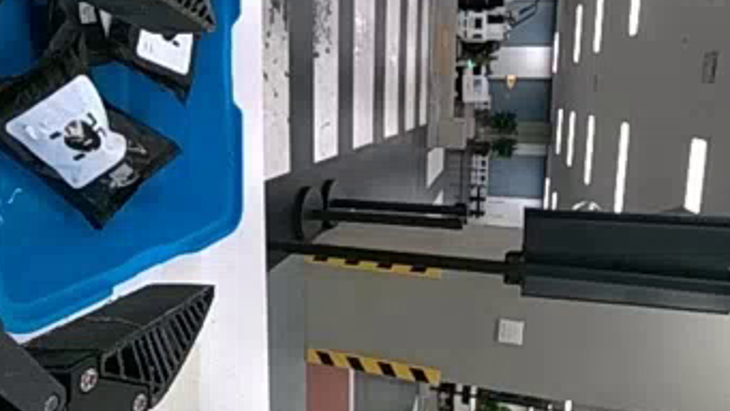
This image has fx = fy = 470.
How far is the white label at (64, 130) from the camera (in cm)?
31.2
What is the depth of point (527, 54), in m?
10.711
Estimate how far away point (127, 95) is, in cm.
40.9
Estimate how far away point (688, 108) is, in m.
4.174
